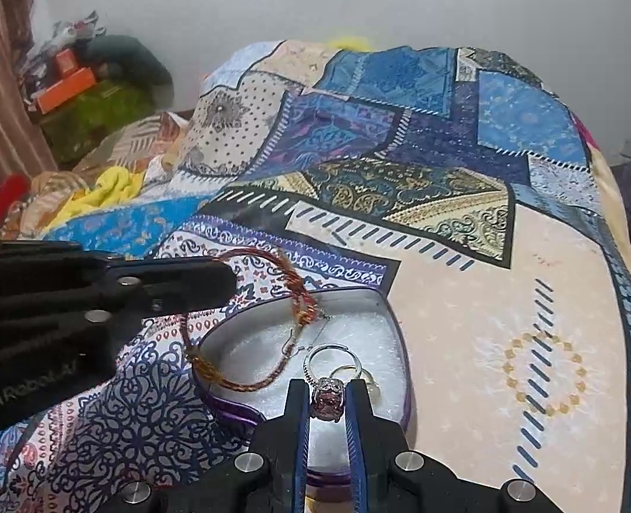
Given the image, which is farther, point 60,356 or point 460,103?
point 460,103

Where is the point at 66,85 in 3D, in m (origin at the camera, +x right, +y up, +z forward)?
(-1.064, 0.782, 1.179)

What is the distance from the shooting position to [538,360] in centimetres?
17.2

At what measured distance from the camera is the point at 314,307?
18.2 cm

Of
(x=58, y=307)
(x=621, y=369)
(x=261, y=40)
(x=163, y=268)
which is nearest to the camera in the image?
(x=58, y=307)

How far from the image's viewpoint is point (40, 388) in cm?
6.4

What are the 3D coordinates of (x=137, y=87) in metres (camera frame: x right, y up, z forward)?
(-0.874, 0.867, 1.519)

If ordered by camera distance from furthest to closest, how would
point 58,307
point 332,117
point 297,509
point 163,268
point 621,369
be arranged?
point 332,117 → point 621,369 → point 163,268 → point 58,307 → point 297,509

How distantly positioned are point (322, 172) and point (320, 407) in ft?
0.719

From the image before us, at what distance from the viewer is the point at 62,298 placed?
0.087 m

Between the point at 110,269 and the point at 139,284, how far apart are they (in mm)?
23

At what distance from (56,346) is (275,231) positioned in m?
0.197

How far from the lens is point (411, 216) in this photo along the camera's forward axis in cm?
25.8

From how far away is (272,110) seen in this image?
1.967ft

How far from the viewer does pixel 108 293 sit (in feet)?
0.319

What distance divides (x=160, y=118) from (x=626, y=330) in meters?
1.217

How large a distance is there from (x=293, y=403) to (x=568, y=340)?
17.7 centimetres

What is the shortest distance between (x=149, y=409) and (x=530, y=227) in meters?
0.293

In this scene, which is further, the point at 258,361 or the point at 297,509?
the point at 258,361

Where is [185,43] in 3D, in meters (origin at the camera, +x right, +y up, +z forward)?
(-0.608, 1.029, 1.434)

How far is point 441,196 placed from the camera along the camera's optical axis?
0.272 m

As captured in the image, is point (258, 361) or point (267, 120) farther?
point (267, 120)

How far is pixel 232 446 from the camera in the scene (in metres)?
0.150
